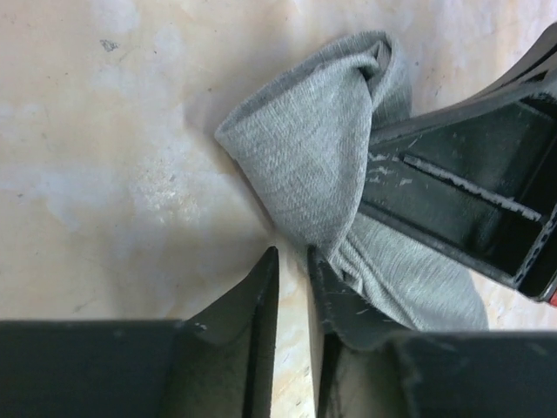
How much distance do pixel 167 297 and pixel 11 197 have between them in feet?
0.179

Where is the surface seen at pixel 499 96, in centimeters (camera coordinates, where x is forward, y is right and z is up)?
(11.7, 7.1, 3.6)

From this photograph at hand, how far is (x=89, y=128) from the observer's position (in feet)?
0.355

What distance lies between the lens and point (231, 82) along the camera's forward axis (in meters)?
0.133

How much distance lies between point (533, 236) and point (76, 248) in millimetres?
143

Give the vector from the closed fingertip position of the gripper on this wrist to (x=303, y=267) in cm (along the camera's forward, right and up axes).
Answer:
(0.0, 0.4, -0.4)

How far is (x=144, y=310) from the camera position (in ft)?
0.410

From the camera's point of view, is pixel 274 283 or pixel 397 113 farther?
pixel 397 113

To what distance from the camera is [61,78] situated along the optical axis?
0.102 m

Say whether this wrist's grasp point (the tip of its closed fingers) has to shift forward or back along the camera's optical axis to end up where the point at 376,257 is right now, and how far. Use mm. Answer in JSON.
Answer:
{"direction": "forward", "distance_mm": 31}

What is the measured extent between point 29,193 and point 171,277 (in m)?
0.049

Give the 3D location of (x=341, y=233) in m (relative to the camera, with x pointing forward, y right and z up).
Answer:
(0.138, 0.023, -0.009)

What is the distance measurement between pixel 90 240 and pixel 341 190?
8.2 centimetres

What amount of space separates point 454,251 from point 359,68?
77mm

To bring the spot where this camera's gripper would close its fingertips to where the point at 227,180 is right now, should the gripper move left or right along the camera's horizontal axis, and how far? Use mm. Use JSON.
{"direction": "left", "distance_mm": 24}

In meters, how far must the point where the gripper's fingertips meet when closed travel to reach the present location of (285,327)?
0.035

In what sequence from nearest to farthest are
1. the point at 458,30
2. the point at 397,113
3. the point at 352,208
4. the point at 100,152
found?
the point at 100,152, the point at 352,208, the point at 397,113, the point at 458,30

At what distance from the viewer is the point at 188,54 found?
12.2 centimetres

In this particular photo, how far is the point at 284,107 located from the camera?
0.417 feet

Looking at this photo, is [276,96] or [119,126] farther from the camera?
[276,96]

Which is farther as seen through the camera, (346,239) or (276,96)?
(346,239)

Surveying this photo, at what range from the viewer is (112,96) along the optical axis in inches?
4.36

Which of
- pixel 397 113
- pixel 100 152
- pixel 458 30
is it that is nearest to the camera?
pixel 100 152

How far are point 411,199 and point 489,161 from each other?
0.030 meters

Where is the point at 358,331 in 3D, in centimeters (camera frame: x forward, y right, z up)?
(7.2, 1.5, -2.4)

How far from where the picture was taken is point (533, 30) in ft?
0.912

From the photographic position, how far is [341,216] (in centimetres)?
13.6
